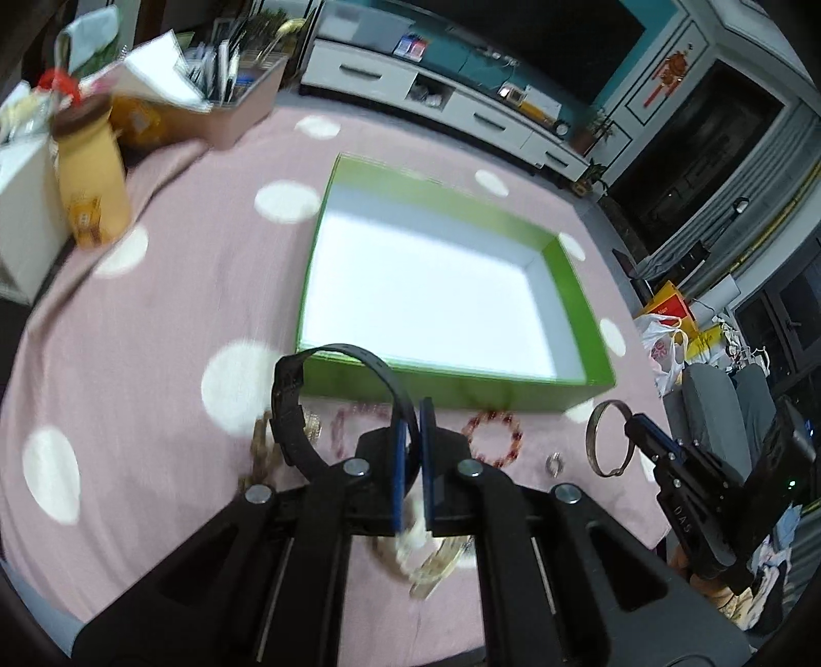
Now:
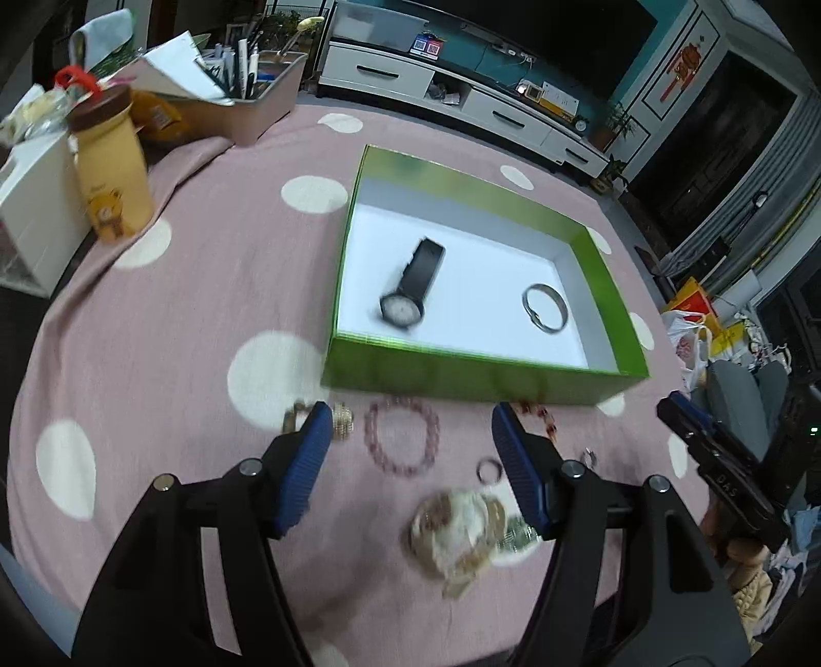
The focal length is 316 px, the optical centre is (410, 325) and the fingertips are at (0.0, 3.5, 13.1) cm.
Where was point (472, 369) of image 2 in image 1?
[437, 380]
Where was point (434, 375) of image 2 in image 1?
[400, 385]
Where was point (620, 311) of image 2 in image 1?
[589, 320]
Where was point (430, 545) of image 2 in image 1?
[394, 547]
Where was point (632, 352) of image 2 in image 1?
[599, 362]
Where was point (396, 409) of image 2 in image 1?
[362, 417]
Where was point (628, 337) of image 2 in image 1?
[596, 346]
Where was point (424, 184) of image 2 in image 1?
[395, 193]
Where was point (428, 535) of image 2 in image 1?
[391, 537]
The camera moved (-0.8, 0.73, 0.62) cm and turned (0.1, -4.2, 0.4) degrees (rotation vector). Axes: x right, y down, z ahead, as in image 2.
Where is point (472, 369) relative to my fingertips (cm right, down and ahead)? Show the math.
Match in image 1: (437, 380)
Lens distortion: too large to triangulate
Depth ≈ 18.0 cm
Right of the camera = (x − centre x) × depth ÷ focal length = (472 − 410) × 18.0 ÷ 316 = 3.5 cm
Down from the camera = (y − centre y) × depth ÷ focal length = (369 − 325) × 18.0 ÷ 316 = 2.5 cm
From the fingertips = (right, down, depth) − fingertips = (3.5, 2.5, 18.0) − (0.0, 3.5, 13.1) = (3.5, -1.0, 4.9) cm
Between the fingers? no
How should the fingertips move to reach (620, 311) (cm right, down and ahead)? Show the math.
Match in image 1: (589, 320)
Lens distortion: too large to triangulate
Depth ≈ 27.0 cm
Right of the camera ≈ 21.4 cm
Down from the camera ≈ -1.4 cm
From the fingertips = (right, down, depth) − fingertips = (21.4, -1.4, 27.0) − (0.0, 3.5, 13.1) = (21.4, -4.9, 13.9) cm
Between the fingers? no
